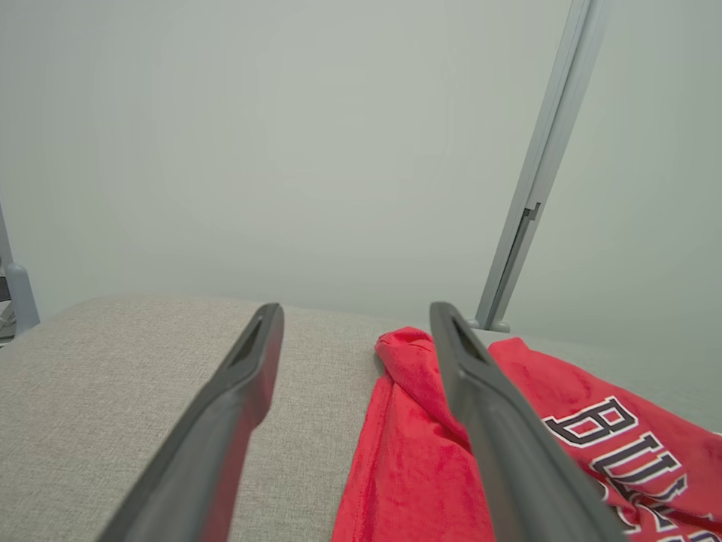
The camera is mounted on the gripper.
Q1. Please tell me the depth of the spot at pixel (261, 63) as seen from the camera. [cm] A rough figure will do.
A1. 61 cm

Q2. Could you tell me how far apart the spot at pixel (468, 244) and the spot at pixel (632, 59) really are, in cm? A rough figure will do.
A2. 41 cm

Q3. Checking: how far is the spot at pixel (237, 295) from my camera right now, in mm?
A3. 768 mm

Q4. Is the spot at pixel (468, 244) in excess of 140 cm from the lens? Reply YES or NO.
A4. NO

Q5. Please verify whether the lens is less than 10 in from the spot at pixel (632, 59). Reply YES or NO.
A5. NO

